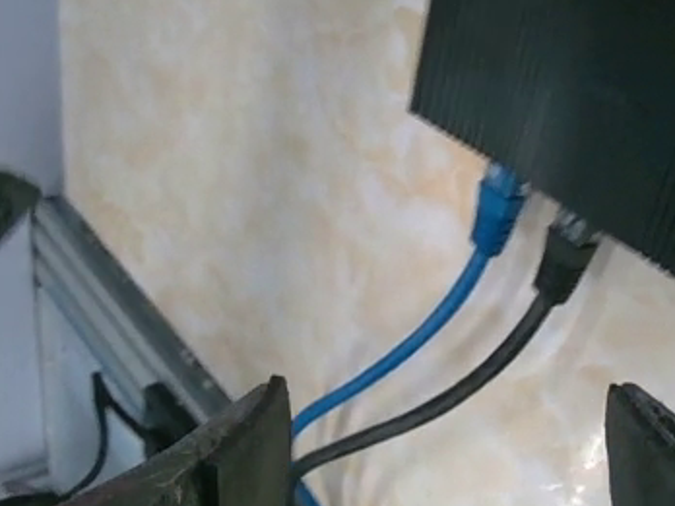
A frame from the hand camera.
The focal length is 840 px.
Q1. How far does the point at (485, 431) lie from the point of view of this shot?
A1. 30.3 centimetres

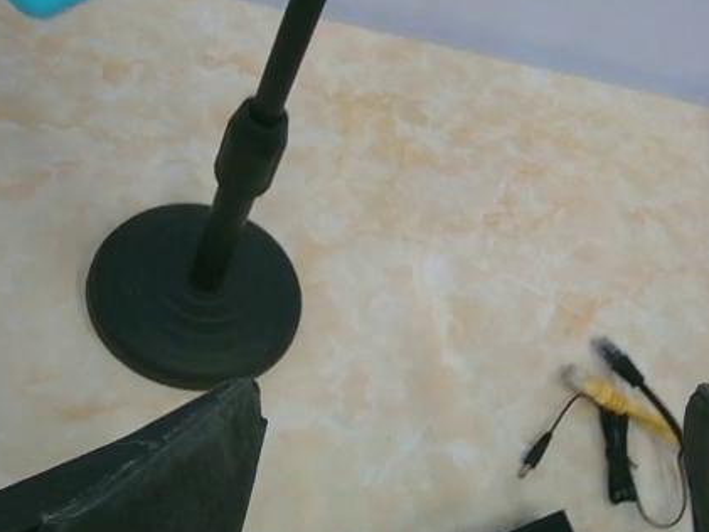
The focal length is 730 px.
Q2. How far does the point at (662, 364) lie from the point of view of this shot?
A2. 50.8 centimetres

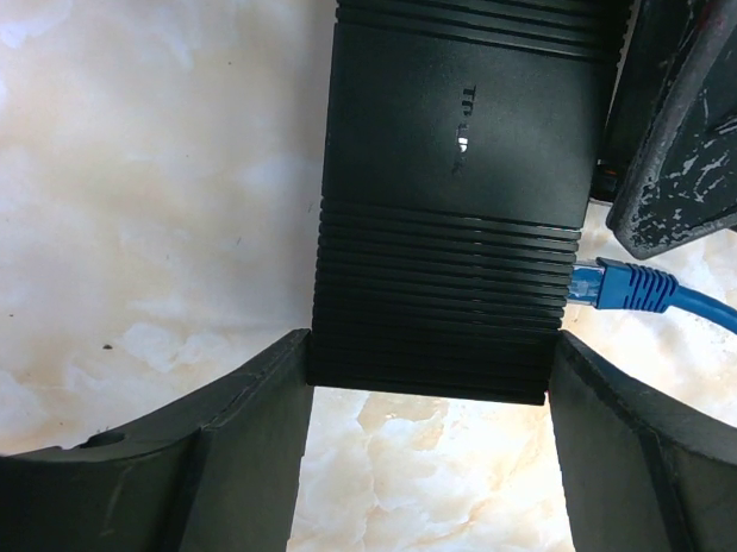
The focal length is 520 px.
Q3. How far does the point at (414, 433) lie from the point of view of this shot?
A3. 17.7 centimetres

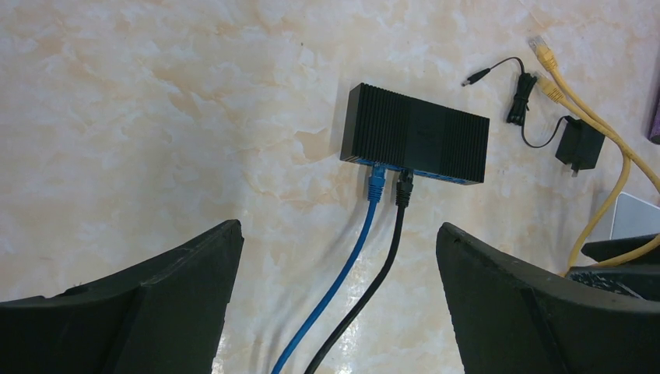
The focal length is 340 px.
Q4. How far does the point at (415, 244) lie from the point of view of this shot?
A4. 32.8 centimetres

